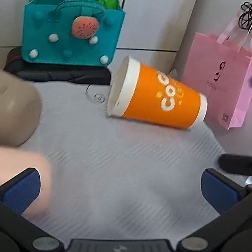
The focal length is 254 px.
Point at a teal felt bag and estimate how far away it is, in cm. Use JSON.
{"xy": [73, 33], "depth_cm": 66.7}
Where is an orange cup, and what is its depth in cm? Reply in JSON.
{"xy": [158, 99], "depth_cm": 33.7}
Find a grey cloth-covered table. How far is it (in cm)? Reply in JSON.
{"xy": [115, 167], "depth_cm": 29.4}
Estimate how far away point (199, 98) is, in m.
0.36
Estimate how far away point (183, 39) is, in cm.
112.7
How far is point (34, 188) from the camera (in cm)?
12.8
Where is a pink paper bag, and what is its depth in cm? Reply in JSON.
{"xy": [221, 82], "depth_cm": 82.3}
